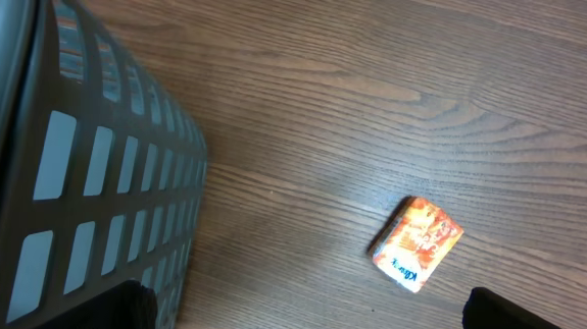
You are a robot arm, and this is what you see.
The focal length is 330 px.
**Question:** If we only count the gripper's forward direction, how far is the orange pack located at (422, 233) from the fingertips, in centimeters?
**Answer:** 18.3 centimeters in the pointing direction.

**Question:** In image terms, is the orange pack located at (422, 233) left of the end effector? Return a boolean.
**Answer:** false

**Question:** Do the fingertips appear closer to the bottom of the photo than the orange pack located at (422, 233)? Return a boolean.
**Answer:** True.

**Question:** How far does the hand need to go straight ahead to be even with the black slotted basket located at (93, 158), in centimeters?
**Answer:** Looks like 3.8 centimeters.

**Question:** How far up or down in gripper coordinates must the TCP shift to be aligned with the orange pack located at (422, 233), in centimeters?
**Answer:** For the arm to point straight at the orange pack located at (422, 233), its up/down shift in the gripper frame is 10.2 centimeters down.

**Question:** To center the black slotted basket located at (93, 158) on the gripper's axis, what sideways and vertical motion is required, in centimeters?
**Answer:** You'd move 7.5 centimeters to the left and 2.9 centimeters up.

